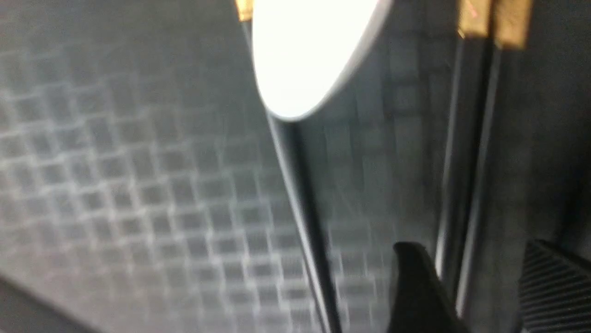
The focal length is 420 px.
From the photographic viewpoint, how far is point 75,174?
0.460 ft

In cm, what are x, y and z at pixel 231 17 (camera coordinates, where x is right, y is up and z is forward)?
(-1.8, 4.4, 12.1)

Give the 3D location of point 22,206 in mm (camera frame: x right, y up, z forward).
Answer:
(-95, -13, 147)

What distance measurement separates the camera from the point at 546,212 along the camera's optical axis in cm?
13.4

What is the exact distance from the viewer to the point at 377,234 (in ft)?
0.463

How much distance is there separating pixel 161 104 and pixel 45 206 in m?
0.058

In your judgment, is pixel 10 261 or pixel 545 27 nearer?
pixel 545 27

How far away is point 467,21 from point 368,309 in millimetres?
101

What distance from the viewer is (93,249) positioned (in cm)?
15.1

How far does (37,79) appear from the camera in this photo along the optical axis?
0.428 feet

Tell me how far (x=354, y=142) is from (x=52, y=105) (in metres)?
0.096

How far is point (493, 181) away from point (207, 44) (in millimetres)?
97

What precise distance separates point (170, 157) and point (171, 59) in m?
0.031

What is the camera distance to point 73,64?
12.8 centimetres

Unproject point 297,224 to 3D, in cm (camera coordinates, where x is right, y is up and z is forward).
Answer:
(0.1, -1.8, 14.1)

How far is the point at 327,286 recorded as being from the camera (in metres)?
0.150

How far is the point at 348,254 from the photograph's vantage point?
14.4 cm

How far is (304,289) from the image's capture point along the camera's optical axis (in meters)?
0.151

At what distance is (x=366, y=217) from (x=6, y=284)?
0.455 ft

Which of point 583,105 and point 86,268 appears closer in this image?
point 583,105

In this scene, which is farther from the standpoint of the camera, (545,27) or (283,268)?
(283,268)
